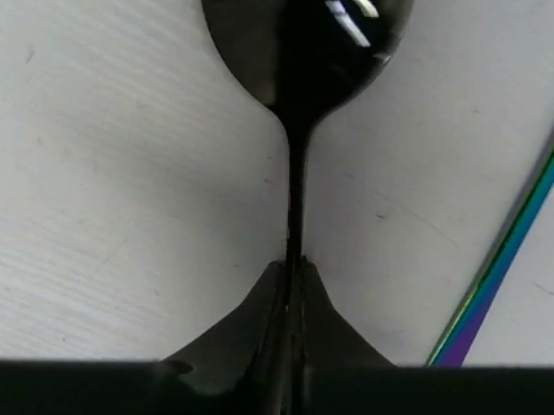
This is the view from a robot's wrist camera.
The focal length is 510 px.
Between point [46, 254] and point [162, 40], the one that lies farther from the camera is point [46, 254].
The distance from the camera to point [474, 135] is one hundred eighteen millimetres.
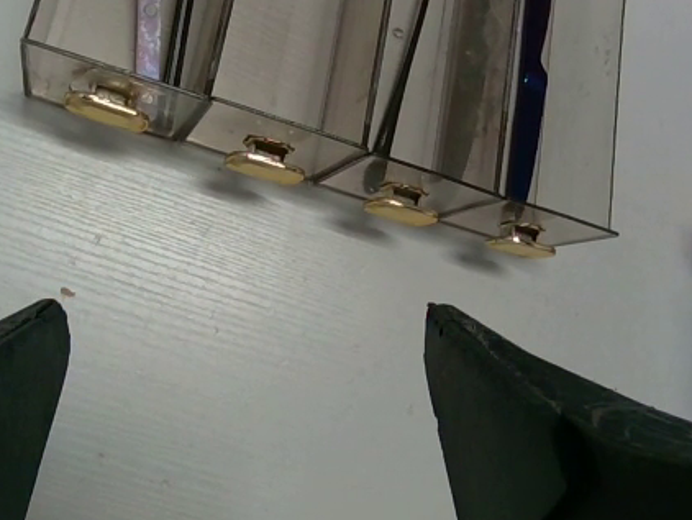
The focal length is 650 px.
Between point [207, 18] and point [627, 104], the one that lies farther from the camera is point [627, 104].
The distance from the camera to point [632, 97] is four hundred eighty-nine millimetres.
